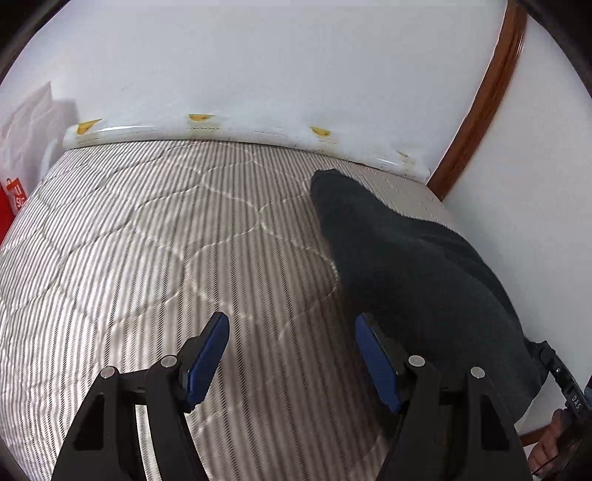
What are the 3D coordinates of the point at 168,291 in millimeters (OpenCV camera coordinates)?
(-108, 31, 173)

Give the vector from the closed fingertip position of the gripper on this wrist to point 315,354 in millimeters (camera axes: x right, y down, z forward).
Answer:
(17, 47, 46)

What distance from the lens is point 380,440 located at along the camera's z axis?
0.437 feet

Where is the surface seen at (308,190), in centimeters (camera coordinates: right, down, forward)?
(2.1, -9.8, 33.4)

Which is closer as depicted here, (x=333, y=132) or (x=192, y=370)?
(x=192, y=370)

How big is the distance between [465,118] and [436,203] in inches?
12.94

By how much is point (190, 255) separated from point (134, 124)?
1.031 ft

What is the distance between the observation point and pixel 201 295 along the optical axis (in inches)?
7.15

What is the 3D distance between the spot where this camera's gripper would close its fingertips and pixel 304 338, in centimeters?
6.4

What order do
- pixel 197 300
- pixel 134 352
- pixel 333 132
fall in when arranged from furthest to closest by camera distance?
pixel 333 132 → pixel 197 300 → pixel 134 352

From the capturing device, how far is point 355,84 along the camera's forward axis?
380 millimetres

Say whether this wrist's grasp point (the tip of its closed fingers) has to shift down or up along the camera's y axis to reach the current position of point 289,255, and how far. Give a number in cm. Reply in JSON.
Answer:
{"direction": "up", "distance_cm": 3.5}

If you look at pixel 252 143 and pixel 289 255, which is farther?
pixel 252 143

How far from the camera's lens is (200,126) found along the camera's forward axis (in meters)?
0.33

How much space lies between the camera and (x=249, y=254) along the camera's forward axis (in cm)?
22.5

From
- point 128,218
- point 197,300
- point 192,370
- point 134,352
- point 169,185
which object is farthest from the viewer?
point 169,185

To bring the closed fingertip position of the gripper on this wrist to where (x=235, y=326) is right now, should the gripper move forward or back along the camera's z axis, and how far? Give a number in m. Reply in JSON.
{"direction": "forward", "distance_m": 0.043}

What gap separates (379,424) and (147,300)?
22.3cm

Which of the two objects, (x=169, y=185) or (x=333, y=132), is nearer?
(x=169, y=185)

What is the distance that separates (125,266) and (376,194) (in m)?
0.41

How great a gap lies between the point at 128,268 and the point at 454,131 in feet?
2.68

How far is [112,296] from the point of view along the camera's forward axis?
15.1 cm

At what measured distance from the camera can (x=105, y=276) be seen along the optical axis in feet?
0.52

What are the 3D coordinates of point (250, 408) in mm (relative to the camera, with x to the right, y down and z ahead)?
(-31, 108, 134)

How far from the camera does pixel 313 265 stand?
0.24 metres

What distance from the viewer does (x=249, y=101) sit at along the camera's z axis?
0.38m

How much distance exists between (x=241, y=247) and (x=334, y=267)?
10.2cm
